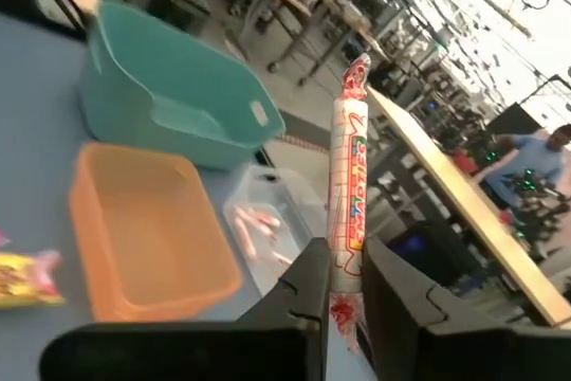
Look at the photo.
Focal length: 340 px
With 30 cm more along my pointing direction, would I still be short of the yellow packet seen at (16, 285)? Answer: no
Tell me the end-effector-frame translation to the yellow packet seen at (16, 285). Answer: You'd move 24.2 cm to the left, 10.2 cm down and 12.2 cm forward.
